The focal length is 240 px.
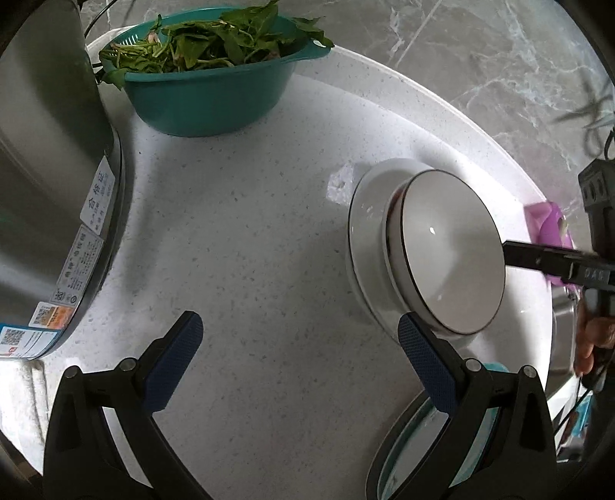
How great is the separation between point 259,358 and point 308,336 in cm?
4.3

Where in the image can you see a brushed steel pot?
[50, 162]

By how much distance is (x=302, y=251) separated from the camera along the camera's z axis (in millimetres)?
200

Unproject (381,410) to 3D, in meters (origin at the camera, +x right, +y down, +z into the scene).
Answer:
(0.075, 0.151, 0.174)

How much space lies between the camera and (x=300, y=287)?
0.190 meters

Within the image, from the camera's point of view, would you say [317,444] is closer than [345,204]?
Yes

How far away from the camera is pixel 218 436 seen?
13.4 cm

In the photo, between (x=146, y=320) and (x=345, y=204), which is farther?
(x=345, y=204)

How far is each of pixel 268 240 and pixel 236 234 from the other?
0.027 meters

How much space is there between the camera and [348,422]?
163 mm

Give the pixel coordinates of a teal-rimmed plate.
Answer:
[407, 450]

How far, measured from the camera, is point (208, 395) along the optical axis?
0.144 metres

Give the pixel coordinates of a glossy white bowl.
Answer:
(449, 250)

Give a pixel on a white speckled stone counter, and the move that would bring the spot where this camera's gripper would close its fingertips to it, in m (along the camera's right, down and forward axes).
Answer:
[250,230], offset (-0.043, -0.051, 0.062)

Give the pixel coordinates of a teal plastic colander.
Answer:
(207, 100)

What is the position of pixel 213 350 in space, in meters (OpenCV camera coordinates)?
(-0.067, 0.076, 0.157)

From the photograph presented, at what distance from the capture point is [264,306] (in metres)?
0.178

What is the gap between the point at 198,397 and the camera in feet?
0.465

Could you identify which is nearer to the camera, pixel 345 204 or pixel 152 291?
pixel 152 291

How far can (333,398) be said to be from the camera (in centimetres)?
16.8

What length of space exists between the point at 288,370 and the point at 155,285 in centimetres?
12.4

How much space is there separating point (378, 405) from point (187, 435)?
169 mm
